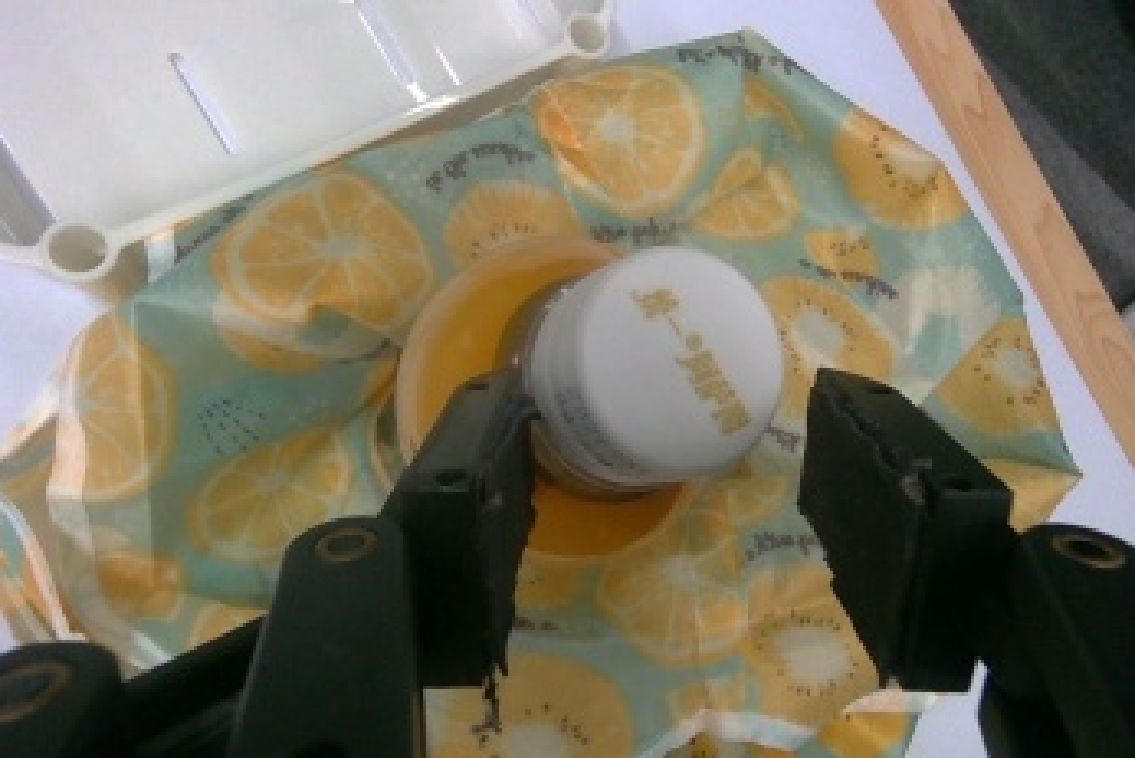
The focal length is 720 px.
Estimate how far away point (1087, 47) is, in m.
1.30
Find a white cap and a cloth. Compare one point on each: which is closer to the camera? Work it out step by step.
White cap: pixel (654, 362), depth ≈ 9.4 cm
Cloth: pixel (208, 438), depth ≈ 17.7 cm
Compare the depths: 9.4 < 17.7
Closer: white cap
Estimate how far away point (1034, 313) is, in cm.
33.7
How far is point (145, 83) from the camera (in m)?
0.22
